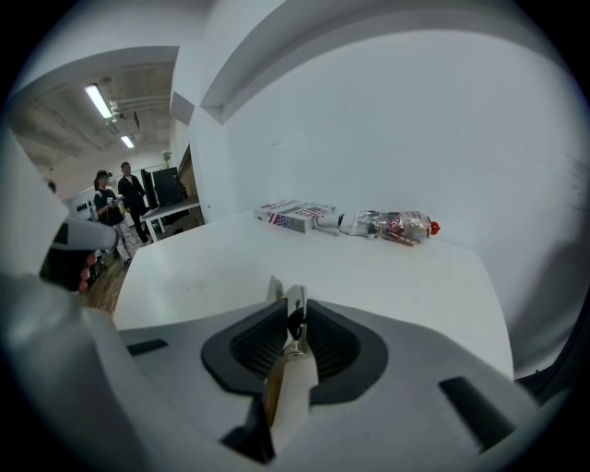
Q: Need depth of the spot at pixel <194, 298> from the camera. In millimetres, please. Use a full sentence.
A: Along the camera's viewing axis, the spot at pixel <194, 298> is 174 mm out.
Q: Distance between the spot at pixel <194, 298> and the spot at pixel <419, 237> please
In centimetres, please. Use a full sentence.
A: Taking depth into account, the spot at pixel <194, 298> and the spot at pixel <419, 237> are 44.5 cm apart.
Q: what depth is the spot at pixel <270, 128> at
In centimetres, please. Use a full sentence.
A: The spot at pixel <270, 128> has a depth from the camera of 52.4 cm.
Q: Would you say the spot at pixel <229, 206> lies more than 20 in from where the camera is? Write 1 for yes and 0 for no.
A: 1
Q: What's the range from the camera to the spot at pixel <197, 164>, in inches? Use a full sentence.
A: Relative to the camera, the spot at pixel <197, 164> sits at a depth of 34.1 in.
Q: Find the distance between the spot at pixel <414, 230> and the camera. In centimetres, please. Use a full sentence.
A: From the viewpoint of this photo, the spot at pixel <414, 230> is 24.8 cm away.
